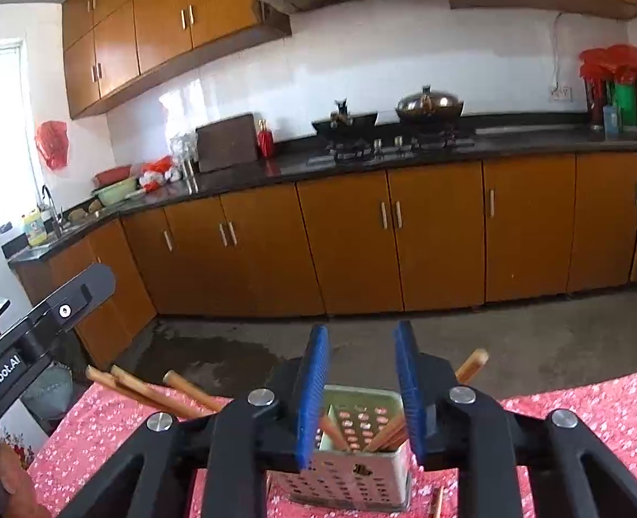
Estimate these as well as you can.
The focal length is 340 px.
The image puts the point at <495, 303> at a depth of 4.8 feet.
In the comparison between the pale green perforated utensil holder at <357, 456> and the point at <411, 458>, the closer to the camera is the pale green perforated utensil holder at <357, 456>.
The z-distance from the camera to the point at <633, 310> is 3.5 feet.
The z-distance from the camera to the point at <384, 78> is 5.2 feet.
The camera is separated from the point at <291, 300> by 5.5 feet.
